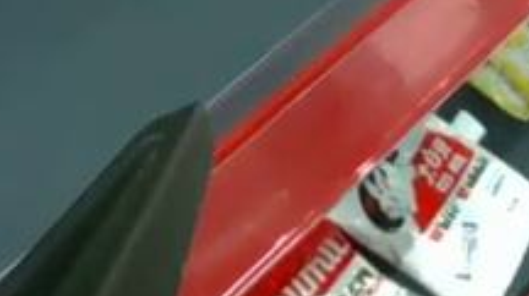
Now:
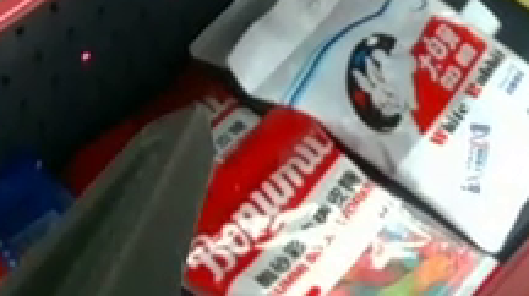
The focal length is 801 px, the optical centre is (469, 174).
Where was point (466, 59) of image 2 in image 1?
[457, 167]
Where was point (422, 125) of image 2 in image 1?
[422, 225]
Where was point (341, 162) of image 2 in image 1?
[356, 260]
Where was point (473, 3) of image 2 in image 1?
[462, 115]
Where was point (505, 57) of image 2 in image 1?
[490, 162]
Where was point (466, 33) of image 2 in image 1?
[457, 143]
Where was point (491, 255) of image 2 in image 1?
out of view
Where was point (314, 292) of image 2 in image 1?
out of view
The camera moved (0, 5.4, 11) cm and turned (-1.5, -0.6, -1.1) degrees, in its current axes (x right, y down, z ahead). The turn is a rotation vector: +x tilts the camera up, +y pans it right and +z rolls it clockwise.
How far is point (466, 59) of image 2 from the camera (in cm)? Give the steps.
In image 1: (457, 167)
Lens distortion: small
Corrected for the turn = (457, 167) rotated by (1.5, 0.6, 1.1) degrees = (466, 146)
Disparity in y = 146 − 59 = 87 px
Pixels from centre = 146 − 174 = -28 px
Depth = (focal length × move down − pixels from centre × move ahead) / disparity = (801 × 5.4 − (-28) × 11) / 87 = (4325.4 − (-308)) / 87 = 4633.4 / 87 = 53.3 cm
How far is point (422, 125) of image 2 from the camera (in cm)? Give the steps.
In image 1: (422, 225)
Lens distortion: small
Corrected for the turn = (422, 225) rotated by (1.5, 0.6, 1.1) degrees = (430, 203)
Disparity in y = 203 − 125 = 78 px
Pixels from centre = 203 − 174 = 29 px
Depth = (focal length × move down − pixels from centre × move ahead) / disparity = (801 × 5.4 − 29 × 11) / 78 = (4325.4 − 319) / 78 = 4006.4 / 78 = 51.4 cm
